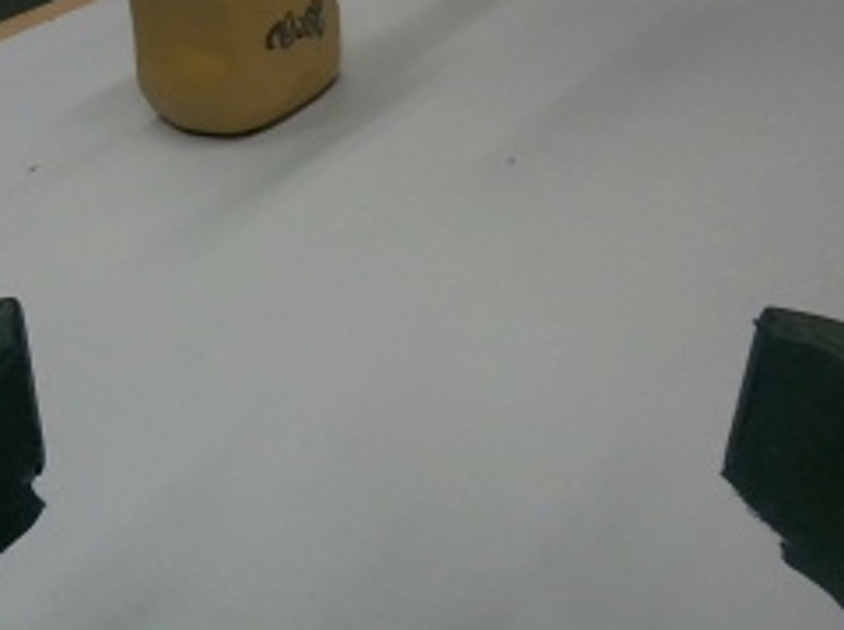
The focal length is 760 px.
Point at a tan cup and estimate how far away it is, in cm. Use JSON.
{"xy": [232, 8], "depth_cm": 26.1}
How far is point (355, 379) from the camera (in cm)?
19.2
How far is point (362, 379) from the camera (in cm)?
19.2
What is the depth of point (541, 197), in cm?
24.2
